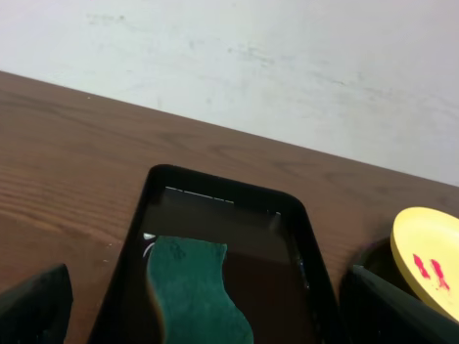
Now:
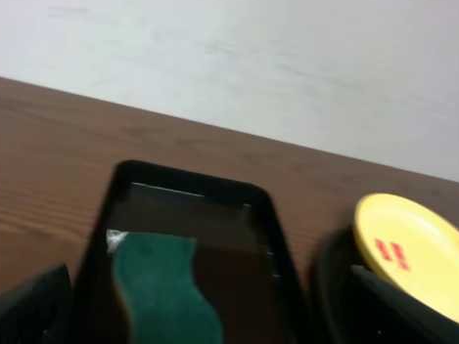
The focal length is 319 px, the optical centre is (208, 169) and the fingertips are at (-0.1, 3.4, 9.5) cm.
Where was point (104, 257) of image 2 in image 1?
[139, 259]
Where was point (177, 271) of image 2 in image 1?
[209, 276]
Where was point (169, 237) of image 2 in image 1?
[202, 243]
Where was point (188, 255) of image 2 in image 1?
[220, 261]
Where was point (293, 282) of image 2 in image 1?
[328, 295]
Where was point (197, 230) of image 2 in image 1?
[228, 236]
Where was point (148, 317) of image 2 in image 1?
[180, 321]
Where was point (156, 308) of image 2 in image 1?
[188, 313]
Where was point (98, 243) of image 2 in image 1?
[132, 245]
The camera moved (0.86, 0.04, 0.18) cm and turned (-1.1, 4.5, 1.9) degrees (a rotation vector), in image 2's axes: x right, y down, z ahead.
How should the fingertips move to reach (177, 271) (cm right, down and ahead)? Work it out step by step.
In image 1: (209, 276)
Lens distortion: small
Without the rotation = (209, 276) rotated by (1.1, -4.5, -1.9) degrees = (187, 270)
Parallax in x = 187 - 177 = 10 px
Pixels from centre = 187 - 208 = -21 px
Depth = (focal length * move right - pixels from centre * move ahead) / parallax = (319 * 0.86 - (-21) * 0.18) / 10 = (274.34 - (-3.78)) / 10 = 278.12 / 10 = 27.8 cm
Right of the camera = (x - centre x) * depth / focal length = (177 - 208) * 27.8 / 319 = -2.7 cm
Down from the camera = (y - centre y) * depth / focal length = (271 - 169) * 27.8 / 319 = 8.9 cm
Offset = (right, down, depth) - fingertips = (-2.7, 8.9, 27.8) - (-0.1, 3.4, 9.5) = (-2.6, 5.5, 18.3) cm
If I closed now, would that point be between the fingertips? no
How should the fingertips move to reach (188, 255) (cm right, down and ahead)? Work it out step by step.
In image 1: (220, 261)
Lens distortion: small
Without the rotation = (220, 261) rotated by (1.1, -4.5, -1.9) degrees = (198, 254)
Parallax in x = 198 - 188 = 10 px
Pixels from centre = 198 - 208 = -10 px
Depth = (focal length * move right - pixels from centre * move ahead) / parallax = (319 * 0.86 - (-10) * 0.18) / 10 = (274.34 - (-1.8)) / 10 = 276.14 / 10 = 27.6 cm
Right of the camera = (x - centre x) * depth / focal length = (188 - 208) * 27.6 / 319 = -1.7 cm
Down from the camera = (y - centre y) * depth / focal length = (255 - 169) * 27.6 / 319 = 7.4 cm
Offset = (right, down, depth) - fingertips = (-1.7, 7.4, 27.6) - (-0.1, 3.4, 9.5) = (-1.6, 4.0, 18.1) cm
If I closed now, would that point be between the fingertips? no
